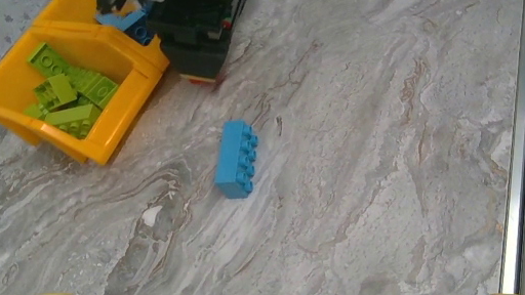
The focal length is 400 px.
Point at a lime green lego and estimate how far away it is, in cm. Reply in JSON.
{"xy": [76, 120], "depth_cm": 43.0}
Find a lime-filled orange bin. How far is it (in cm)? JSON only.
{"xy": [67, 25], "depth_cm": 44.7}
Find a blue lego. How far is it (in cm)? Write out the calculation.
Position in the image: (235, 170)
Endpoints: (231, 198), (241, 120)
Apparent size = √((241 − 231)² + (198 − 120)²) = 79 px
Real size ≈ 7.0 cm
Depth = focal length × real size / apparent size = 400 × 7.0 / 79 = 35.4 cm
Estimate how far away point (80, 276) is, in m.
0.37
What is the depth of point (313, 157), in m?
0.36
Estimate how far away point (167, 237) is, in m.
0.36
